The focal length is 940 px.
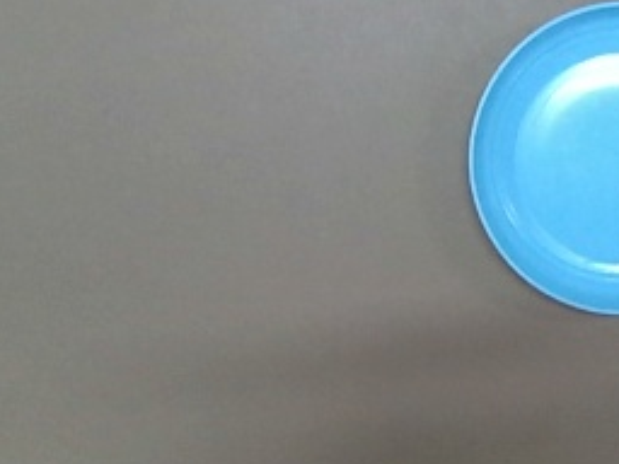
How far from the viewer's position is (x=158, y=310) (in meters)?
0.650

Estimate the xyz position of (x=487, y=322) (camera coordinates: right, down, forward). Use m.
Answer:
(0.118, 0.060, 0.615)

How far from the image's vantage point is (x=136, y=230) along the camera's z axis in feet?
2.118

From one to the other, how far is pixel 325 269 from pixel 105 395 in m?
0.171

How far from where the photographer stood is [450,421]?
62.8 cm

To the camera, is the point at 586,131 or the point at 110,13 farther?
the point at 110,13

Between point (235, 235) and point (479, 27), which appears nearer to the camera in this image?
point (479, 27)

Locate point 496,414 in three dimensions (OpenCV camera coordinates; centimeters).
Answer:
(12.5, 12.1, 62.2)

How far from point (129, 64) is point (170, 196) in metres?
0.091

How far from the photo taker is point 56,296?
0.660 metres

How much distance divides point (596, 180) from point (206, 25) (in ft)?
0.891

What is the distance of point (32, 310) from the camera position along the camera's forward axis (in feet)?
2.180

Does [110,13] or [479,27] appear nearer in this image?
[479,27]

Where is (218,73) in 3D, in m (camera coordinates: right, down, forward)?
(-0.057, -0.104, 0.622)

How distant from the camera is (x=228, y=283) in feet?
2.101

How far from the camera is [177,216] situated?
2.099 feet

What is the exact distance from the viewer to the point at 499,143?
585mm

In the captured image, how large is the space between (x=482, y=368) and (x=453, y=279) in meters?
0.063

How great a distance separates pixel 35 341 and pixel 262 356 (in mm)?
152

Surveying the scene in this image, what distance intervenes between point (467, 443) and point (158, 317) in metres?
0.222

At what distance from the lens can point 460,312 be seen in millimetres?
617
